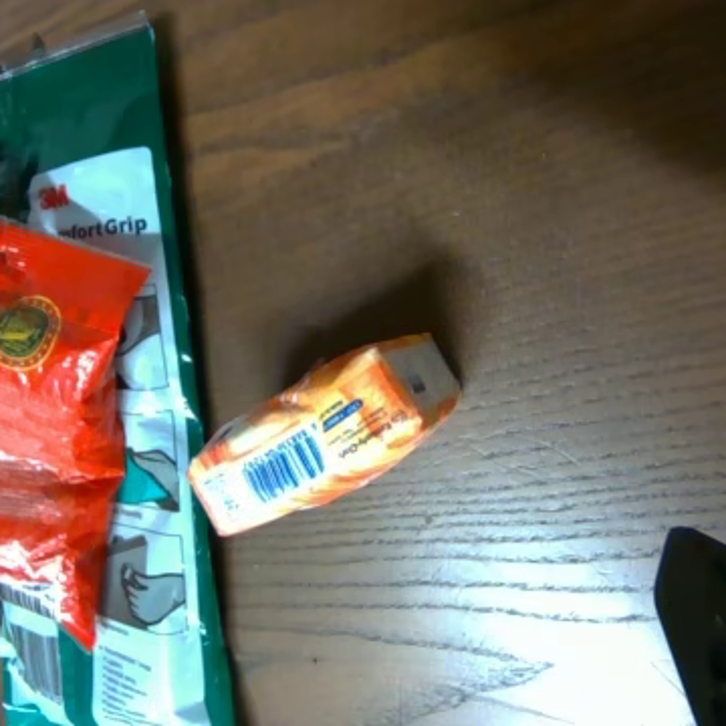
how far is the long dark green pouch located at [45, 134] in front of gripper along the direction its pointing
approximately 19cm
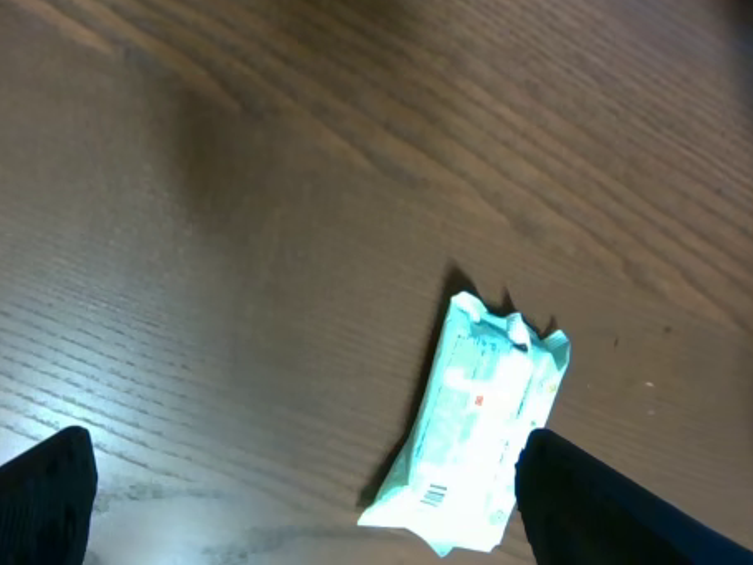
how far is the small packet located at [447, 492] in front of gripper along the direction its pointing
approximately 13cm
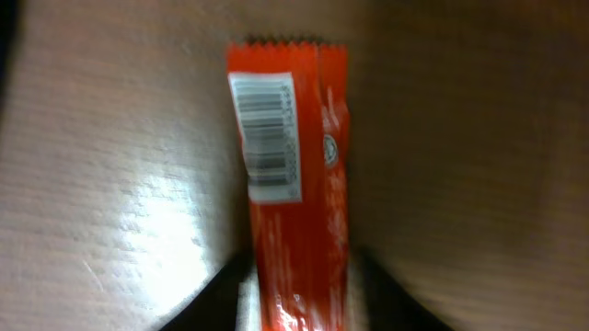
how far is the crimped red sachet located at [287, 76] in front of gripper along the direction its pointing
approximately 1cm
